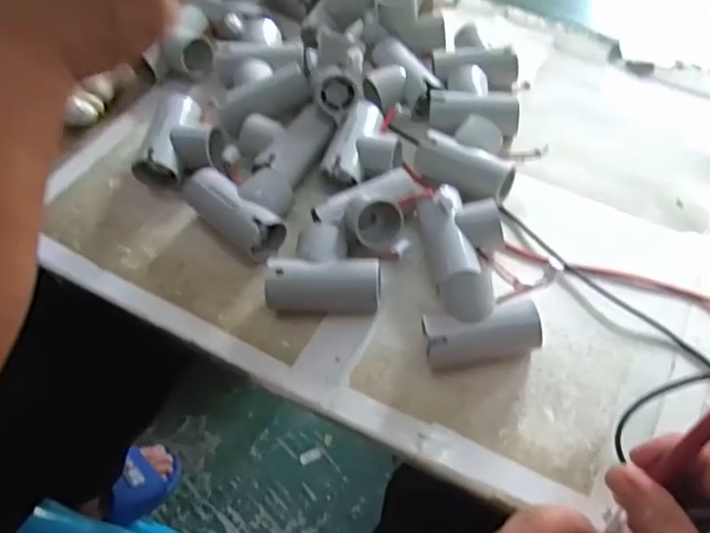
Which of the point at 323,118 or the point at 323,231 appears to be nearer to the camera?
the point at 323,231

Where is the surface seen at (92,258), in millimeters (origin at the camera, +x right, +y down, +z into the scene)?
(-183, -5, 470)

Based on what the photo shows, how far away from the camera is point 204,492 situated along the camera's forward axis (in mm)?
1124

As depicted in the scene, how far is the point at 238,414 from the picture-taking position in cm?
119.8

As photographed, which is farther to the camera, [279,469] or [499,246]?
[279,469]

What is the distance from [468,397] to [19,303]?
0.871ft

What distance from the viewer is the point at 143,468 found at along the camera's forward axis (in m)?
0.989

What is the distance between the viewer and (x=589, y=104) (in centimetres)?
52.6

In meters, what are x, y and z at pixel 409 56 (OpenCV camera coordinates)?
(0.048, -0.179, 0.518)

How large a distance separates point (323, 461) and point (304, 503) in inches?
3.00

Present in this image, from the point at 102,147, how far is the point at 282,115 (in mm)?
155

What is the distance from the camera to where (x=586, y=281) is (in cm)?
41.3

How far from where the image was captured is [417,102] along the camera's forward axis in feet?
1.671

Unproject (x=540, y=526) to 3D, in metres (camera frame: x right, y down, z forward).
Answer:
(0.095, 0.133, 0.297)

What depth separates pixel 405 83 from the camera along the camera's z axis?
51.0 cm

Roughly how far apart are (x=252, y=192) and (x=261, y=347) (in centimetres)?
11.7

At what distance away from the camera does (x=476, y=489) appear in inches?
13.67

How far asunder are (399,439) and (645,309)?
19.1 centimetres

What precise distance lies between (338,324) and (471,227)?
0.374 feet

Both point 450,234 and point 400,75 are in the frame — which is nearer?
point 450,234

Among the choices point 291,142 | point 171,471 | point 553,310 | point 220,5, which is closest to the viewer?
point 553,310

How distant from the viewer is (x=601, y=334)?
39.2 centimetres

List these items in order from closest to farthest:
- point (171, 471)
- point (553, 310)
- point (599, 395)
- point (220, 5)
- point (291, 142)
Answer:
point (599, 395), point (553, 310), point (291, 142), point (220, 5), point (171, 471)
